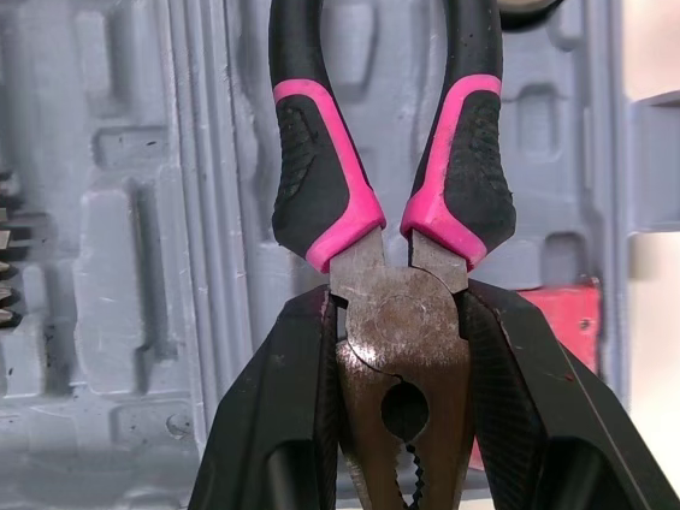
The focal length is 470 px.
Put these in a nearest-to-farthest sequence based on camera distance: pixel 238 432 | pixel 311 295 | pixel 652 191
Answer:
pixel 238 432, pixel 311 295, pixel 652 191

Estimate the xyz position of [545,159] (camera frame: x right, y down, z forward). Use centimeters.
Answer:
(6.4, -3.0, 14.4)

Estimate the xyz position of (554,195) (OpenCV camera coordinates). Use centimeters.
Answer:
(6.7, -1.9, 14.4)

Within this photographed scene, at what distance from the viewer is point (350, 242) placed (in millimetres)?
86

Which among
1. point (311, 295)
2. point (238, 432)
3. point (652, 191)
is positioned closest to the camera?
point (238, 432)

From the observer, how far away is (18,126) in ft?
0.480

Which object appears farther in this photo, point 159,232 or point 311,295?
point 159,232

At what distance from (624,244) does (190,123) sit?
13.3cm

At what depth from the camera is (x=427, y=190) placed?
86mm

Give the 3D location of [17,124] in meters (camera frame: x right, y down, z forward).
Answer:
(-0.098, -0.040, 0.146)

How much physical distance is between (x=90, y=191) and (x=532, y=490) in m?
0.141

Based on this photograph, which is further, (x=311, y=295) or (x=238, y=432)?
(x=311, y=295)

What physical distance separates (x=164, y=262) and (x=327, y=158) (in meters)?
0.075

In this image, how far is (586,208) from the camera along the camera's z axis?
0.144 meters

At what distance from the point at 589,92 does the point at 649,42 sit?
0.116 ft

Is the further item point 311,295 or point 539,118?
point 539,118

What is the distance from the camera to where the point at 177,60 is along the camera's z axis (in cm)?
13.8

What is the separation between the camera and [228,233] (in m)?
0.139

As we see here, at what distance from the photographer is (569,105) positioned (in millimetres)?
143

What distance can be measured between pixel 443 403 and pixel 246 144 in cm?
9.6

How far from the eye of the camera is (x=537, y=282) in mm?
145

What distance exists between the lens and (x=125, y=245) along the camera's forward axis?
0.143m

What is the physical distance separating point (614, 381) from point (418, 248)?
99 millimetres
